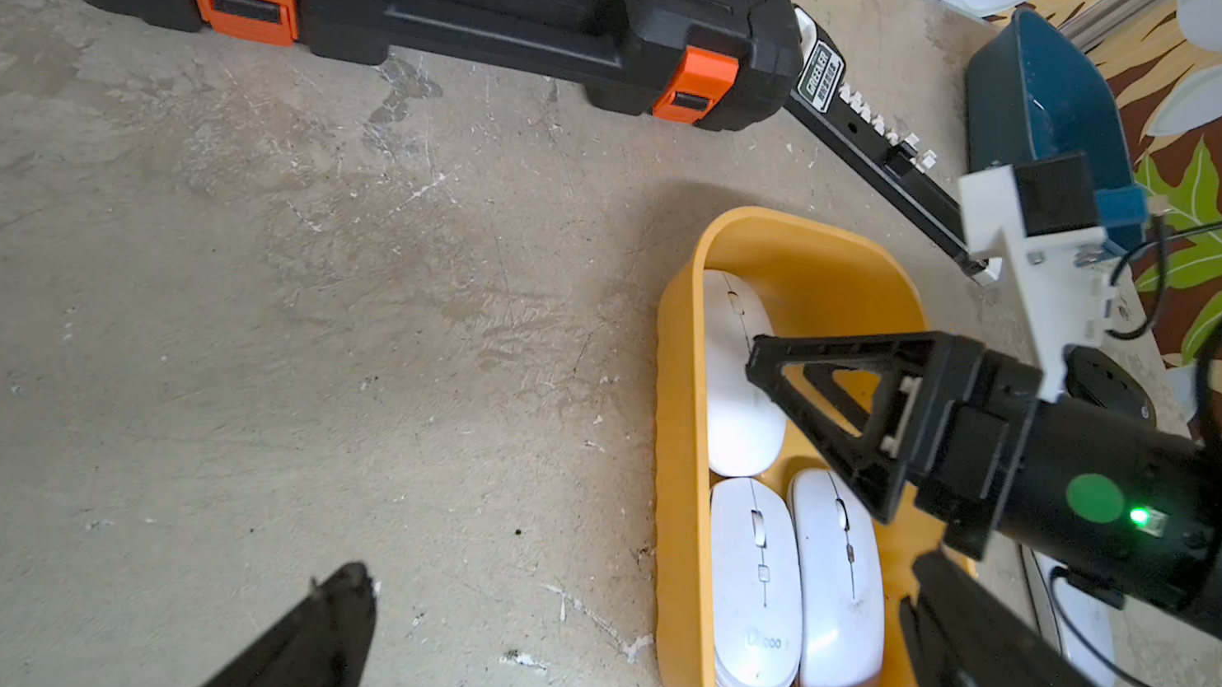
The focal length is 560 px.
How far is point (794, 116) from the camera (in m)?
0.442
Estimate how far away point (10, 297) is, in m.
0.201
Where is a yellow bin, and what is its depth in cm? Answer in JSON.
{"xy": [832, 286], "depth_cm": 35.6}
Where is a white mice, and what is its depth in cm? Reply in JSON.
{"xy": [755, 574], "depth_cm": 26.4}
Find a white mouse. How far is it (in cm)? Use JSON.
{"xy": [744, 417], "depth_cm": 29.0}
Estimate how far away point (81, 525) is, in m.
0.191
